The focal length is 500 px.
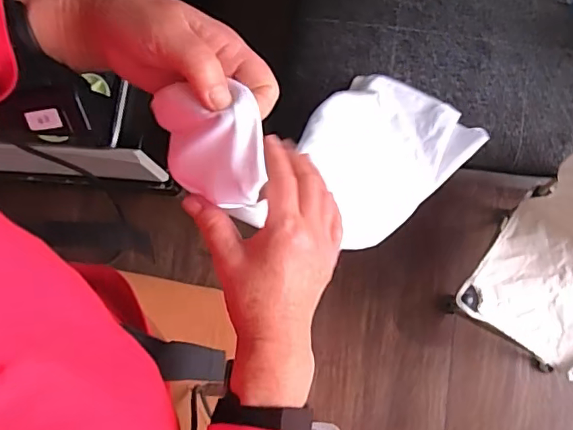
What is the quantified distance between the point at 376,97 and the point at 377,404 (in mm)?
703

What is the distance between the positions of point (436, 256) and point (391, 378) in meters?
0.31

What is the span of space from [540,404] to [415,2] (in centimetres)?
92.8

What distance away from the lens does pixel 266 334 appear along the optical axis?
0.34 m

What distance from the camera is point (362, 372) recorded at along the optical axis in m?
1.16

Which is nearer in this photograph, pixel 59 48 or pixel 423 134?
pixel 59 48

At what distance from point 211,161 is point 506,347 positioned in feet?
3.41

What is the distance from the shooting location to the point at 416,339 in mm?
1149

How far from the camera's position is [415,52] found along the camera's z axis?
0.93 metres

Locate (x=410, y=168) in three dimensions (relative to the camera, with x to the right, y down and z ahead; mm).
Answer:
(221, -82, 867)

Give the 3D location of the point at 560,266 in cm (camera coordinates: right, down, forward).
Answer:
(57.1, 10.7, 96.1)

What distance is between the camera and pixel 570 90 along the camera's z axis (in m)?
0.86

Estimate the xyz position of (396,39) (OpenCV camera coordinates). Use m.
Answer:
(0.211, -0.329, 0.938)

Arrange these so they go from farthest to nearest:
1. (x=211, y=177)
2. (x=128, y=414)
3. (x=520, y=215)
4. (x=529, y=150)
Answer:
(x=520, y=215)
(x=529, y=150)
(x=211, y=177)
(x=128, y=414)

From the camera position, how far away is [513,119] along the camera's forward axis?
868 mm

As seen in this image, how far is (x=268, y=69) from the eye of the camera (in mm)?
325

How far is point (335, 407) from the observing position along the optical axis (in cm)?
116.2

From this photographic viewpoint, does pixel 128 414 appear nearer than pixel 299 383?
Yes

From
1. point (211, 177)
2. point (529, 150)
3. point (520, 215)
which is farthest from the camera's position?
point (520, 215)

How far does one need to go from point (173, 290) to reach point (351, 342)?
1.739 ft

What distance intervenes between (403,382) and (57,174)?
3.053 feet

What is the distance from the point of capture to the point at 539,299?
96.0 cm

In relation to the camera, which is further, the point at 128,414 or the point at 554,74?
the point at 554,74
